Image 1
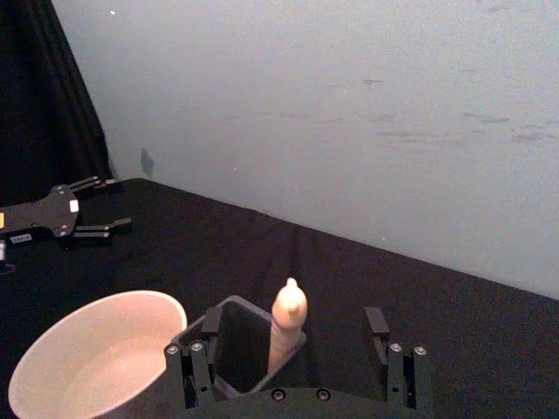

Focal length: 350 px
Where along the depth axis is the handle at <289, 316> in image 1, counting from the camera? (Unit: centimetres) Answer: 16.6 centimetres
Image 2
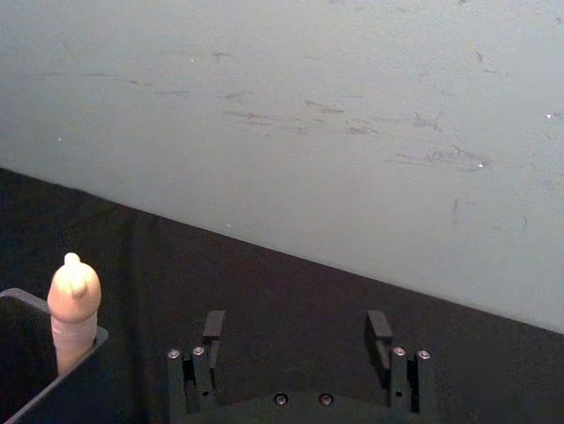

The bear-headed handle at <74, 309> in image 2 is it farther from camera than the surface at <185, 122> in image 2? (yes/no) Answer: no
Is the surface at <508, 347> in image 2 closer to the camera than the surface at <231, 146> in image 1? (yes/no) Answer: yes
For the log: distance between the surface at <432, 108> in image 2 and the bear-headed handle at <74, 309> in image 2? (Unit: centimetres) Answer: 31.6 centimetres
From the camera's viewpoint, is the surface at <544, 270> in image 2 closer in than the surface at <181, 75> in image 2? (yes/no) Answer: yes
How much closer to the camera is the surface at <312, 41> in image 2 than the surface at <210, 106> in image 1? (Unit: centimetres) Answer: 27.2 centimetres
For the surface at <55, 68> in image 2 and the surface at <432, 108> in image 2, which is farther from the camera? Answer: the surface at <55, 68> in image 2
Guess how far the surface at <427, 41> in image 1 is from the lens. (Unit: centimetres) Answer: 34.1 centimetres
